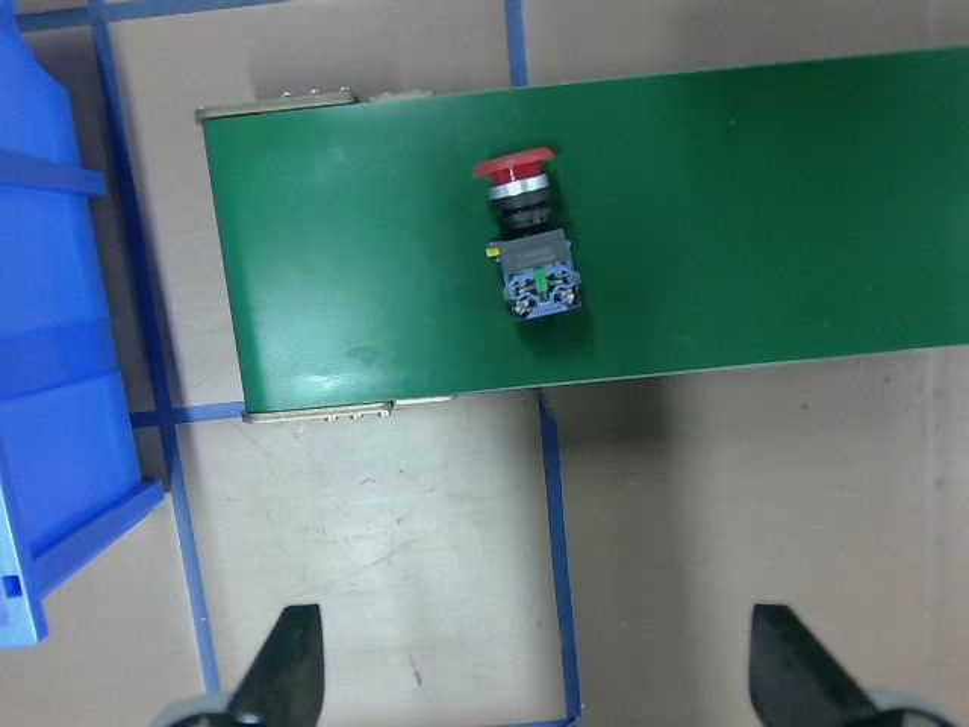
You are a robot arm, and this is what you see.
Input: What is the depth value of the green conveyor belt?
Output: 35.7 centimeters
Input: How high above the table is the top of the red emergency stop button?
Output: 8.1 centimeters
